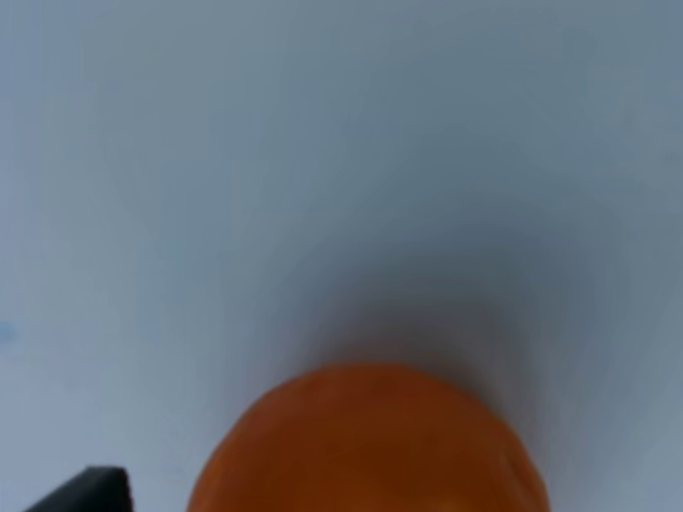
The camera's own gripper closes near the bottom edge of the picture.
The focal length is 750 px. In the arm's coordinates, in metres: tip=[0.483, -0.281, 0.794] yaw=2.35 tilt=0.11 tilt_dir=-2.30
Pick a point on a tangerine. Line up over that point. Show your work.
Tangerine: pixel (367, 490)
Going straight down, the gripper lands at: (426, 459)
Gap right in the picture: about -0.010 m
Gap up in the picture: about -0.003 m
Picture right, in the arm's axes = (cos(yaw), sin(yaw)) = (cos(2.35), sin(2.35)) = (-0.703, 0.711)
Picture up, in the arm's axes = (-sin(yaw), cos(yaw)) = (-0.711, -0.703)
Move = gap right * picture right + gap up * picture up = -0.010 * (-0.703, 0.711) + (-0.003) * (-0.711, -0.703) = (0.009, -0.005) m
Goal = tip + move = (0.483, -0.281) + (0.009, -0.005) = (0.492, -0.286) m
Length of the move = sqrt(0.009^2 + (-0.005)^2) = 0.010 m
Lined up before the move (within 0.02 m)? 0.010 < 0.02, so yes
